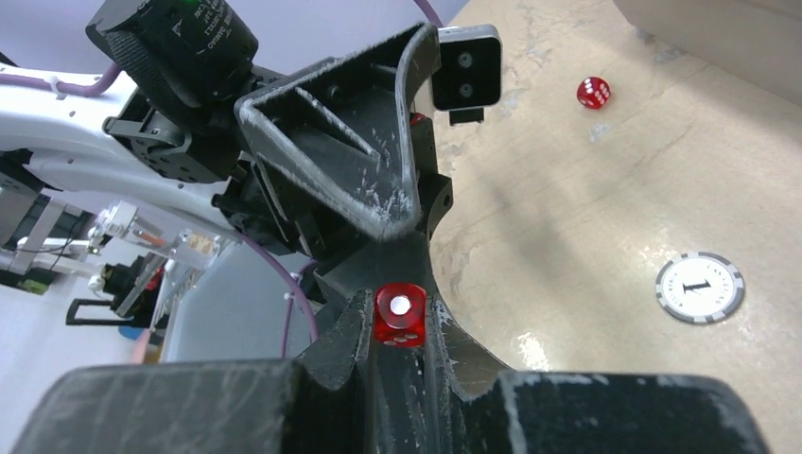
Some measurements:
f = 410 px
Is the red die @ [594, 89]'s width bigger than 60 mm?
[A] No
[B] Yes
A
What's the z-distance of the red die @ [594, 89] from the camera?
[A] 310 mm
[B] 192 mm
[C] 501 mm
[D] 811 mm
A
